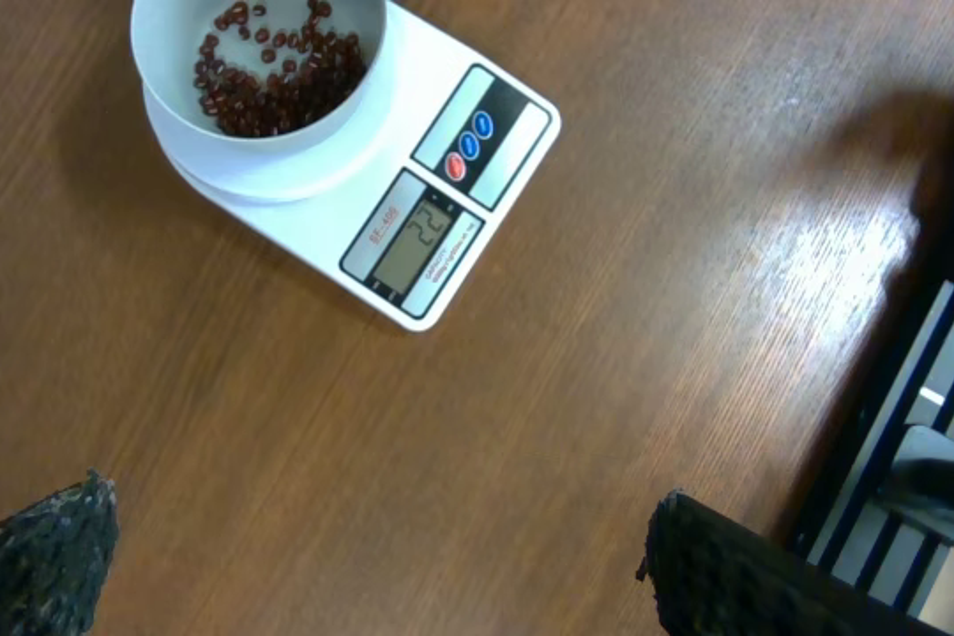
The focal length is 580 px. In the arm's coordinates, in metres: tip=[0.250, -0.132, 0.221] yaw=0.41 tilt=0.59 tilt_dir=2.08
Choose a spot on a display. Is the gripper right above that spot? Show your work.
Display: at (428, 223)
Going straight down, the gripper lands at: (416, 430)
Offset right in the image ≈ 0.006 m
Offset up in the image ≈ 0.115 m
Image right, in the arm's axes = (cos(yaw), sin(yaw)) = (cos(0.41), sin(0.41)) = (0.917, 0.399)
Image up, in the arm's axes = (-sin(yaw), cos(yaw)) = (-0.399, 0.917)
Move = offset right · image right + offset up · image up = 0.006 · (0.917, 0.399) + 0.115 · (-0.399, 0.917) = (-0.040, 0.108) m
Goal = tip + move = (0.250, -0.132) + (-0.040, 0.108) = (0.210, -0.024) m
Distance to move = √((-0.040)² + 0.108²) = 0.115 m
Lined up (within 0.02 m)? 0.115 ≥ 0.02, so no
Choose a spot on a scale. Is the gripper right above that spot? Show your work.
Scale: at (387, 218)
Going straight down, the gripper lands at: (416, 430)
Offset right in the image ≈ -0.016 m
Offset up in the image ≈ 0.117 m
Image right, in the arm's axes = (cos(yaw), sin(yaw)) = (cos(0.41), sin(0.41)) = (0.917, 0.399)
Image up, in the arm's axes = (-sin(yaw), cos(yaw)) = (-0.399, 0.917)
Move = offset right · image right + offset up · image up = -0.016 · (0.917, 0.399) + 0.117 · (-0.399, 0.917) = (-0.061, 0.101) m
Goal = tip + move = (0.250, -0.132) + (-0.061, 0.101) = (0.189, -0.031) m
Distance to move = √((-0.061)² + 0.101²) = 0.118 m
Lined up (within 0.02 m)? 0.118 ≥ 0.02, so no
